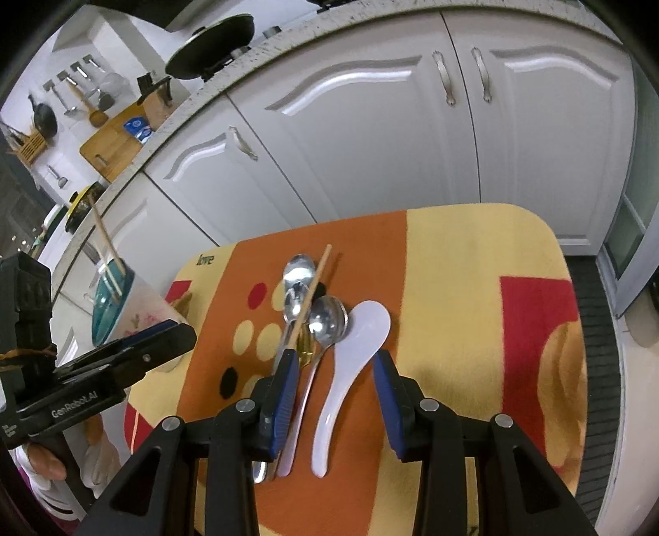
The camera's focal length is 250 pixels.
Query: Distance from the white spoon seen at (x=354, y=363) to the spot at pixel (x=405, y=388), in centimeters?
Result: 9 cm
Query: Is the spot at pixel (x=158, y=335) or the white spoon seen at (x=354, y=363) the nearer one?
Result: The spot at pixel (x=158, y=335)
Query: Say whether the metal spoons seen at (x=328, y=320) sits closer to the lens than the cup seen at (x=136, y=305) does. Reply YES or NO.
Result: YES
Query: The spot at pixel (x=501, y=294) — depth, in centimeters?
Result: 17 cm
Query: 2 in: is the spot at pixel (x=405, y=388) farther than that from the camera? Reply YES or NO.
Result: YES
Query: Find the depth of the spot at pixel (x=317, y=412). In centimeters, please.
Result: 19 cm
